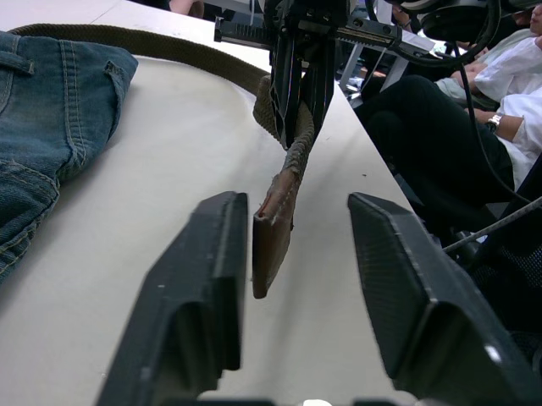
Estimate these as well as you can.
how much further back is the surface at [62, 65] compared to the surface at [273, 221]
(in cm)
19.4 cm

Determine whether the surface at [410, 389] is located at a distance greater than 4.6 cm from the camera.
yes

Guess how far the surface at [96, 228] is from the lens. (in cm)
19.5 cm

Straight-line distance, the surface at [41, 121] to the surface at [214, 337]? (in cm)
25.5 cm

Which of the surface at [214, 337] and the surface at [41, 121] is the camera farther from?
the surface at [41, 121]

